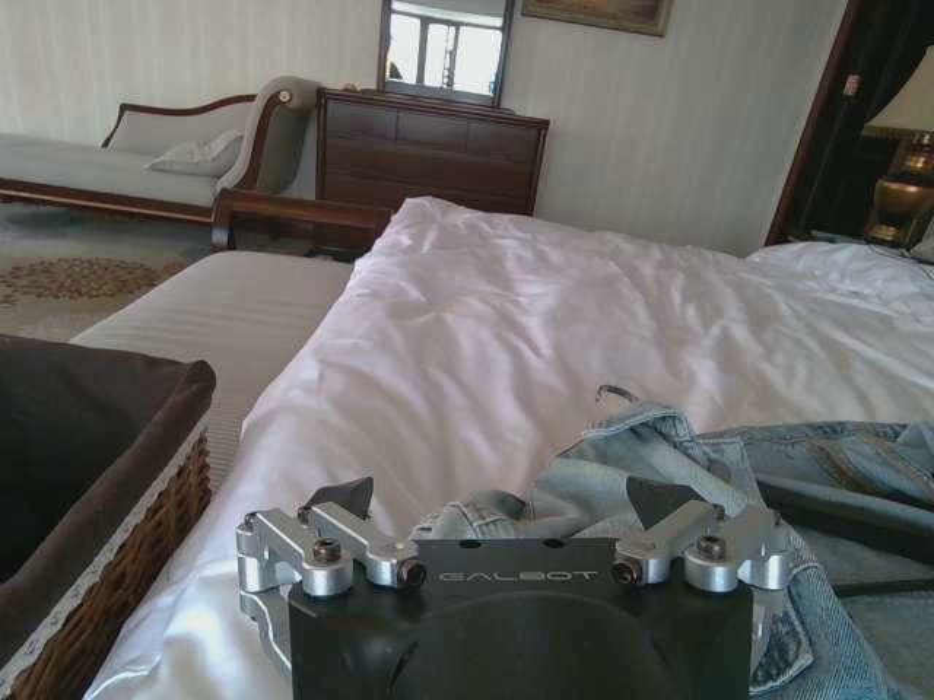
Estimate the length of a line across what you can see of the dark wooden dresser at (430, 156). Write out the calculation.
Physical size ~ 112.4 cm
Endpoints: (319, 141), (539, 171)
Size in pixels = sqrt((539 - 319)**2 + (171 - 141)**2) = 222 px
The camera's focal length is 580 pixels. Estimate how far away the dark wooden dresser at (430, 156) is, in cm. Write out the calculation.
Depth = focal length * physical size / size in pixels = 580 * 112.4 / 222 = 293.7 cm
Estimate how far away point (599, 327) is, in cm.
79.6
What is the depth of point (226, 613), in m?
0.27
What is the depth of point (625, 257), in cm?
131.9
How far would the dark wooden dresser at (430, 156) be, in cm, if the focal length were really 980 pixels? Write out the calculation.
Depth = focal length * physical size / size in pixels = 980 * 112.4 / 222 = 496.2 cm
